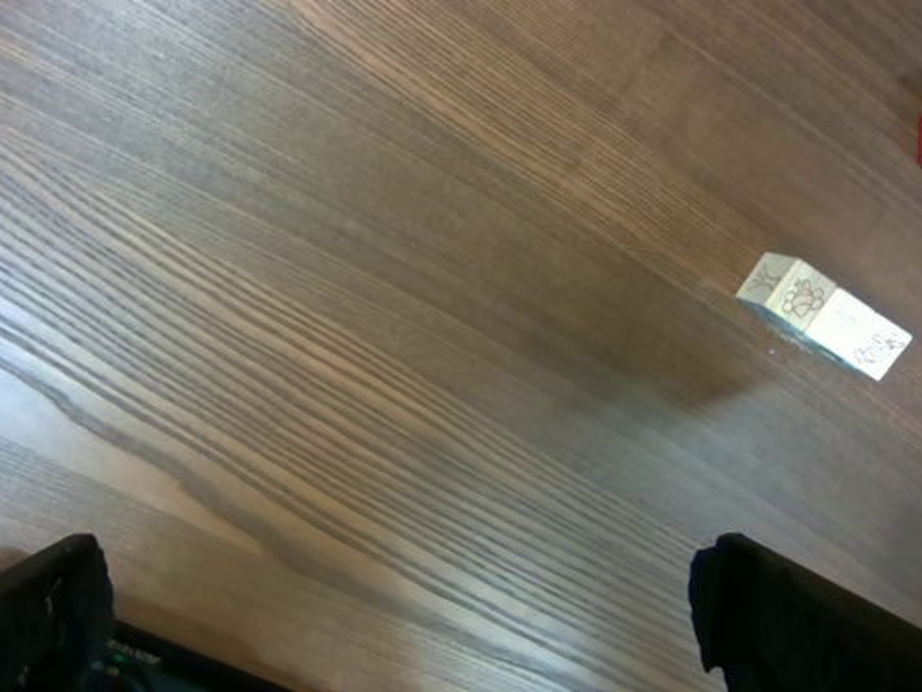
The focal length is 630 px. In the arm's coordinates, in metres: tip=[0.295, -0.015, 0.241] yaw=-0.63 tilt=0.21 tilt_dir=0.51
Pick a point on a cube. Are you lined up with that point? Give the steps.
Cube: pixel (823, 318)
Spot straight below the gripper: (368, 289)
Error right in the picture ~ 0.246 m
Error up in the picture ~ -0.013 m
Picture right, in the arm's axes = (cos(yaw), sin(yaw)) = (cos(-0.63), sin(-0.63)) = (0.808, -0.589)
Picture up, in the arm's axes = (-sin(yaw), cos(yaw)) = (0.589, 0.808)
Move = error right * picture right + error up * picture up = 0.246 * (0.808, -0.589) + (-0.013) * (0.589, 0.808) = (0.191, -0.155) m
New position = tip + move = (0.295, -0.015) + (0.191, -0.155) = (0.486, -0.170) m
Distance to move = sqrt(0.191**2 + (-0.155)**2) = 0.246 m
Lined up (within 0.02 m)? 0.246 >= 0.02, so no
